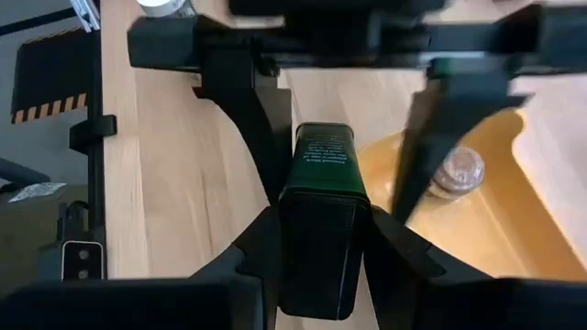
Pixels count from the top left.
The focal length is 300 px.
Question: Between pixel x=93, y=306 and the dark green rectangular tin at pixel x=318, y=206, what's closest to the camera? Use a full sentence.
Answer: Of the dark green rectangular tin at pixel x=318, y=206 and pixel x=93, y=306, the one nearer the lens is pixel x=93, y=306.

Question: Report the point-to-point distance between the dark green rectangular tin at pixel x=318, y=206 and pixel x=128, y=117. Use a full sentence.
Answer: Taking depth into account, the dark green rectangular tin at pixel x=318, y=206 and pixel x=128, y=117 are 334 mm apart.

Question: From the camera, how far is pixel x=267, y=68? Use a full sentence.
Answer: Measured from the camera, pixel x=267, y=68 is 132 mm away.

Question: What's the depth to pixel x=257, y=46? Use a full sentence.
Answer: The range from the camera to pixel x=257, y=46 is 122 mm.

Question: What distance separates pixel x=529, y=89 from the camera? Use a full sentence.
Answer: The range from the camera to pixel x=529, y=89 is 306 mm.

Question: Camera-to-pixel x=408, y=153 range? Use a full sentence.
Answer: Along the camera's viewing axis, pixel x=408, y=153 is 133 mm out.

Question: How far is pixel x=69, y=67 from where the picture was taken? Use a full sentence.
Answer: In this image, the depth of pixel x=69, y=67 is roughly 1458 mm.

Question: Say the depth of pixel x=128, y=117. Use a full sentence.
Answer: As far as I can tell, pixel x=128, y=117 is 351 mm from the camera.

